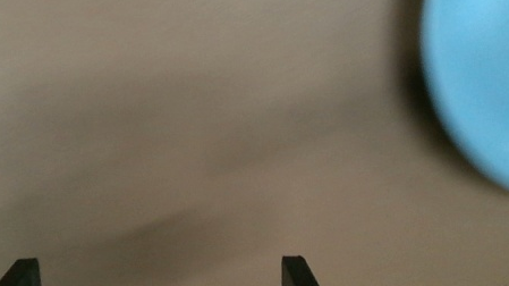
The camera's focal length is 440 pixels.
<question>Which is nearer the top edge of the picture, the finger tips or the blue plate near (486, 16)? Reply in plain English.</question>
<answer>The blue plate near (486, 16) is nearer the top of the picture than the finger tips.</answer>
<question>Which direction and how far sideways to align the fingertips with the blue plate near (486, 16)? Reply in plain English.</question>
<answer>For the fingers to line up with the blue plate, the hand should shift 0.172m to the right.</answer>
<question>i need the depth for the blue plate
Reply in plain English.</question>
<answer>From where the picture was taken, the blue plate is about 0.235m away.</answer>
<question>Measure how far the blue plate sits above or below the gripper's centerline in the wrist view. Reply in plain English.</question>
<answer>In the tool frame, the up-or-down offset from the tool line to the blue plate is 0.099m up.</answer>
